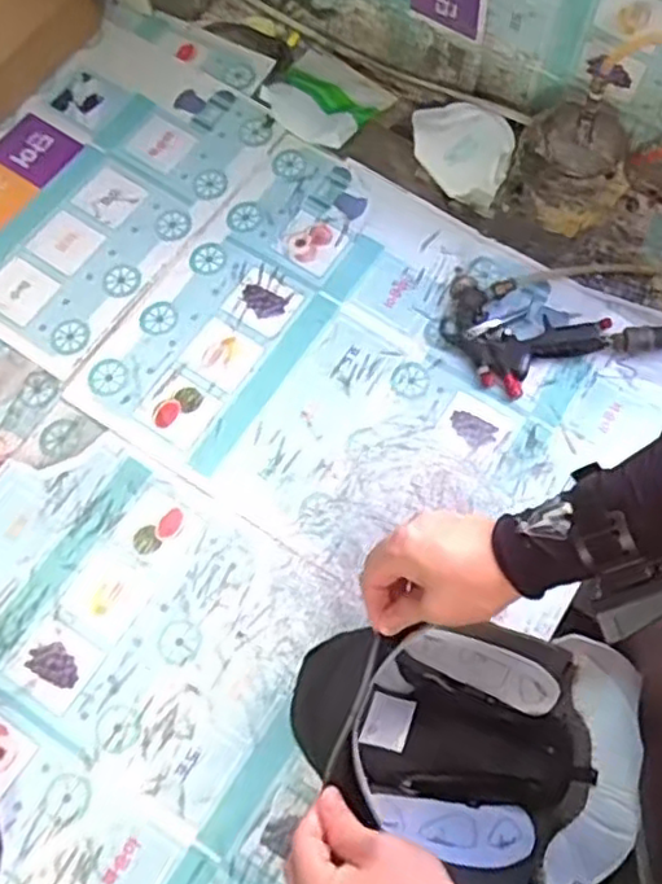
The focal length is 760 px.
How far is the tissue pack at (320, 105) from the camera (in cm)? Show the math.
Opposite edges: (260, 91), (397, 100)
Physical size ≈ 15.9 cm
Size in pixels = √((397 − 260)² + (100 − 91)²) = 137 px
Depth = focal length × physical size ÷ size in pixels = 760 × 15.9 ÷ 137 = 88.2 cm
